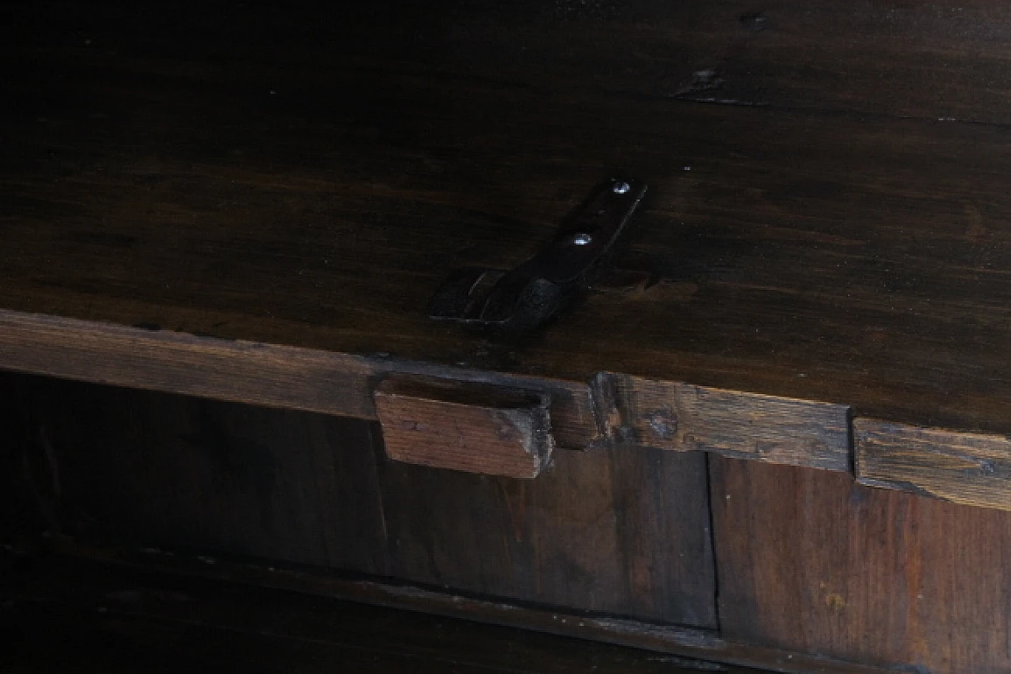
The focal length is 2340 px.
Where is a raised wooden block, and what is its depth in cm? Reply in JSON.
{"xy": [464, 426], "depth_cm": 89.6}
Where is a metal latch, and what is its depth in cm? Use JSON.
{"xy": [544, 270], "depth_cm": 93.1}
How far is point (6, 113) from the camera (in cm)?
108.9
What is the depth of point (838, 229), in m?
0.946
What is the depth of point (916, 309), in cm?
89.3
